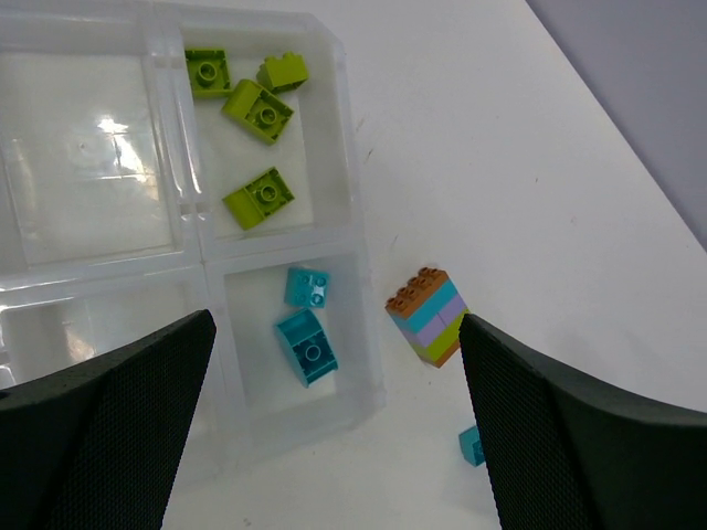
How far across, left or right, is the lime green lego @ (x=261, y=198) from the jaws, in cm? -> left by 7.0
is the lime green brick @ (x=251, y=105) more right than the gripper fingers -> no
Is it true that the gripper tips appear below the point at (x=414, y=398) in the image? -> no
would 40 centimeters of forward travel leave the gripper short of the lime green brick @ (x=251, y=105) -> no
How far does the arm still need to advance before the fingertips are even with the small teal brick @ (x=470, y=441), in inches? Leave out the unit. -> 3.1
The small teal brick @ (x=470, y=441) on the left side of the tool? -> no
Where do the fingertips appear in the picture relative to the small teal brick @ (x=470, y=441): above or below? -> above
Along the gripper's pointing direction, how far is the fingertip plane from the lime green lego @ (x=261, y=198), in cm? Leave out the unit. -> 18.5
